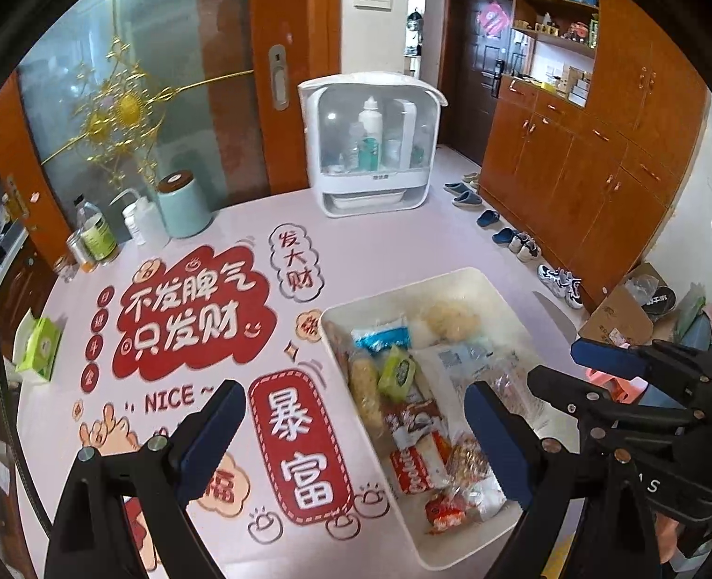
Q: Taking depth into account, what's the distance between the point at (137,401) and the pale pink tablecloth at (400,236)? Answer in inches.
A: 21.8in
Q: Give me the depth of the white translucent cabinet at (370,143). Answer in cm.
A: 50.6cm
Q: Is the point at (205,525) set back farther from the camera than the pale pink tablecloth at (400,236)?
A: no
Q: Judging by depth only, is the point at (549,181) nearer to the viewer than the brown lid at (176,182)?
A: no
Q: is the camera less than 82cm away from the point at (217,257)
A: yes
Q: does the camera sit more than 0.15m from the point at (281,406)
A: yes
